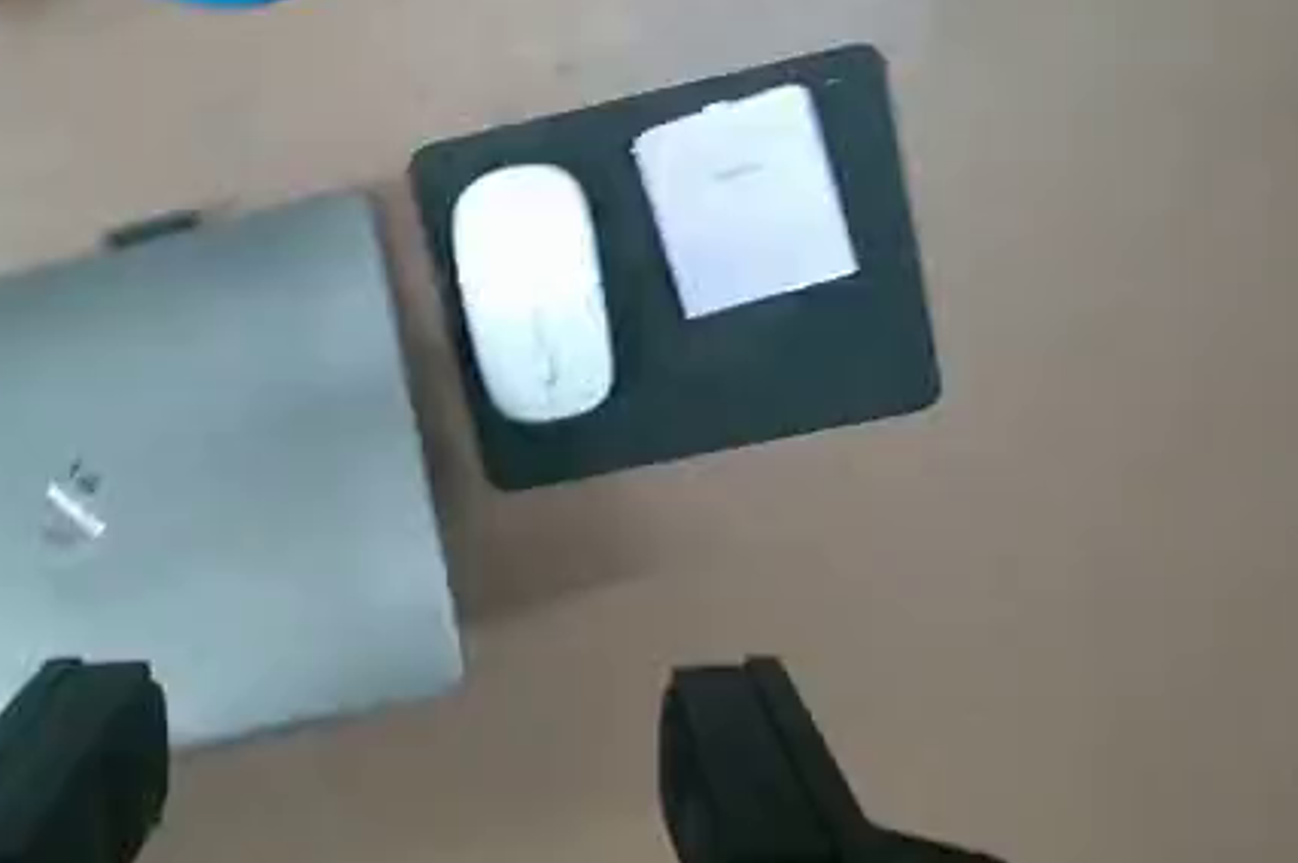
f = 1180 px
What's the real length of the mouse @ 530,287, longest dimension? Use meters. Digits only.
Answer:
0.112
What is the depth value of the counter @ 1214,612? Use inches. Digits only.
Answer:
20.9
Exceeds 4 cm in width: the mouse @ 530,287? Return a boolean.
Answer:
True
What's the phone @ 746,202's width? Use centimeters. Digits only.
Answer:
7.6
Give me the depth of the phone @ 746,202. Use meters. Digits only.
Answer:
0.496
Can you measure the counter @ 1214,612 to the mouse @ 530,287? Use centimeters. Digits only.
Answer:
34.7
